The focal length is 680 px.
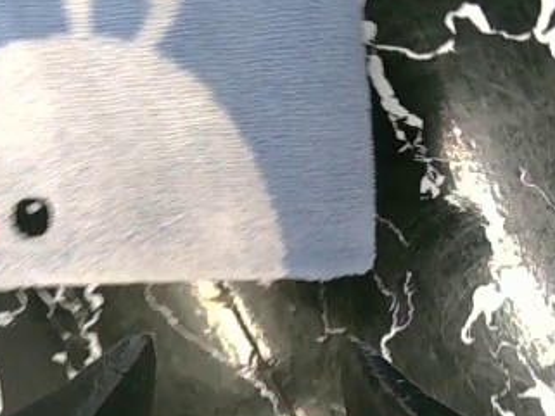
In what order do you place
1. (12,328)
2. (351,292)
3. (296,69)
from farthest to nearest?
(12,328)
(351,292)
(296,69)

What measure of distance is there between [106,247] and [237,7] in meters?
0.080

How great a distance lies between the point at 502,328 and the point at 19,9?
179 millimetres

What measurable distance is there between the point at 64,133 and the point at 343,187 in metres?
0.086

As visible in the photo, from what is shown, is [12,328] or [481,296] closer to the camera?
[481,296]

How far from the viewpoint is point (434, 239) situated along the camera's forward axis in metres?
0.214

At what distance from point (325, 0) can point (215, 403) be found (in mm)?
136

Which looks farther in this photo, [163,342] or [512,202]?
[163,342]

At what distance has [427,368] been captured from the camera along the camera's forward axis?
219mm

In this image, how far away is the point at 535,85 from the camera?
20.4 centimetres

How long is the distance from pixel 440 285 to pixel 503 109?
0.186 ft

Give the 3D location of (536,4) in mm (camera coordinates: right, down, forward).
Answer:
(74, -58, 202)

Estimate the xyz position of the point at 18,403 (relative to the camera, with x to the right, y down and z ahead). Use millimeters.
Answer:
(-98, 73, 244)

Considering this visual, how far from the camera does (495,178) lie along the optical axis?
0.209 meters

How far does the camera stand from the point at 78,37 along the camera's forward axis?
0.676ft

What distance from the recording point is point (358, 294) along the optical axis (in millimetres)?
219

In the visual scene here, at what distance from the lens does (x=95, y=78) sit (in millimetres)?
206

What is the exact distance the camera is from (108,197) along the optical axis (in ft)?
0.672

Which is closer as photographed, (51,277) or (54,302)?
(51,277)

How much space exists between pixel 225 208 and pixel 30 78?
2.86 inches

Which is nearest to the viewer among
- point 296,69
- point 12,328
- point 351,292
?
point 296,69

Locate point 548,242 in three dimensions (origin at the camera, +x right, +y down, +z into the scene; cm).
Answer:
(8.3, 1.1, 20.8)

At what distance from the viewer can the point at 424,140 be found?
21.1 centimetres
